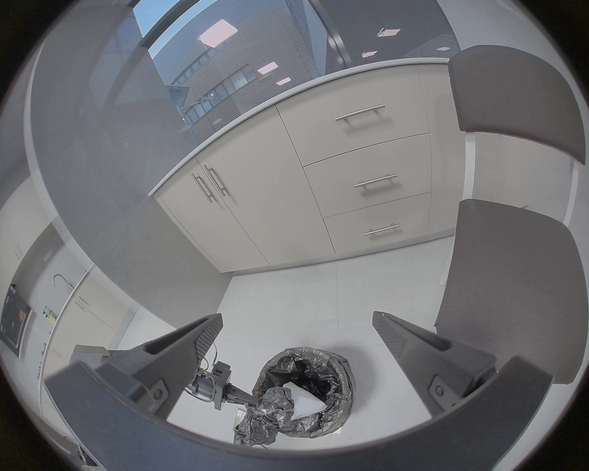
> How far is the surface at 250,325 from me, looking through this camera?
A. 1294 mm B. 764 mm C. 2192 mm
B. 764 mm
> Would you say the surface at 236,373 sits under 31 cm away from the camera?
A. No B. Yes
A. No
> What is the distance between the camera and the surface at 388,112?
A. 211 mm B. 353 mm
B. 353 mm
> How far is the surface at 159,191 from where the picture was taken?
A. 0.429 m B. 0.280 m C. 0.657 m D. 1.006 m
C. 0.657 m
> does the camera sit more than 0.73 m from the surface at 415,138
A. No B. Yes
A. No
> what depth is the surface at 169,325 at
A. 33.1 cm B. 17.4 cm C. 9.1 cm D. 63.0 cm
D. 63.0 cm
